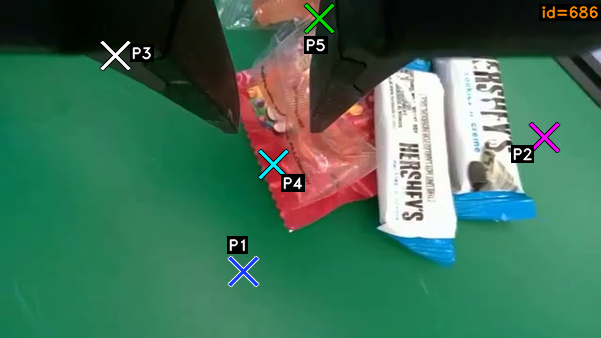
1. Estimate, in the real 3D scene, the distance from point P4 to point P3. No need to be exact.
71 mm
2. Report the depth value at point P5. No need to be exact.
81 mm
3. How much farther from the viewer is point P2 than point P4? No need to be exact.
26 mm
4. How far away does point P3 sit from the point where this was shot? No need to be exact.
58 mm
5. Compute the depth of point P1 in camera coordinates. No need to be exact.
118 mm
